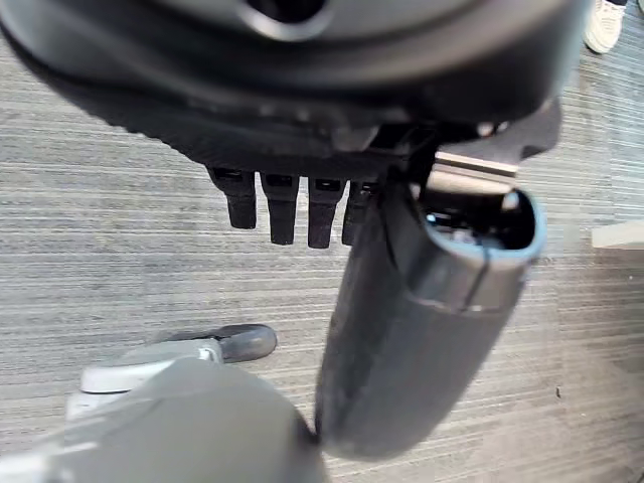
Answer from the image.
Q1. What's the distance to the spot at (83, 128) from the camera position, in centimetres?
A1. 55.5 centimetres.

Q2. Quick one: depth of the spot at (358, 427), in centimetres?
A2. 7.5 centimetres.

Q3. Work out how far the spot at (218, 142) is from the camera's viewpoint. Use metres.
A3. 0.065 metres.

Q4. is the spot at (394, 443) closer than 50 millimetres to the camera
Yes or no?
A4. No.

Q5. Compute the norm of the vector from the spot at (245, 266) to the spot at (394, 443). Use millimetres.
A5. 555 millimetres.

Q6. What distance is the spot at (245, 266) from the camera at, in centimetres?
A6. 59.9 centimetres.

